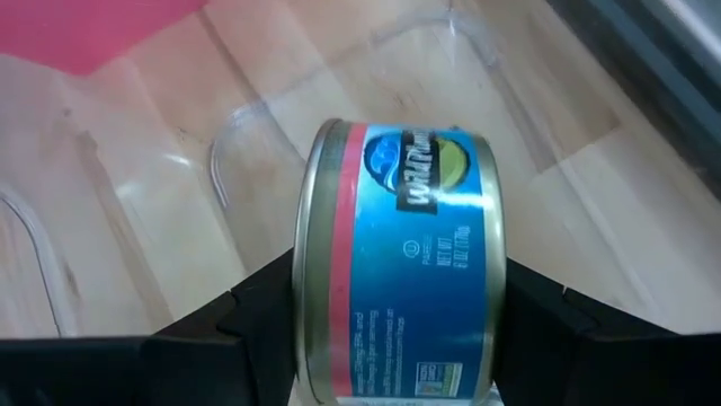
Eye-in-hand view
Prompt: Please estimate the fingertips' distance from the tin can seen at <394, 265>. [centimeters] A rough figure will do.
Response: 3 centimeters from the fingertips.

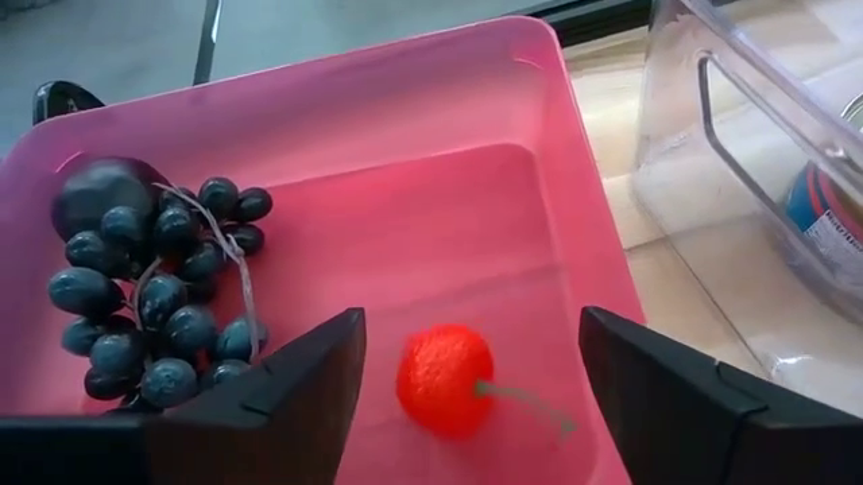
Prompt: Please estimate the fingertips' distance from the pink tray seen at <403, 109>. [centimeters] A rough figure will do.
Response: 14 centimeters from the fingertips.

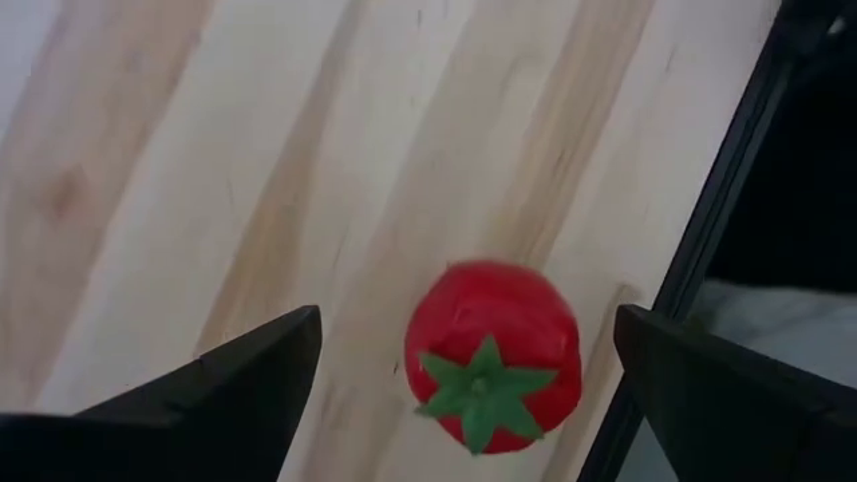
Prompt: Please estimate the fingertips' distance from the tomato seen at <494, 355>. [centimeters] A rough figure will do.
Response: 3 centimeters from the fingertips.

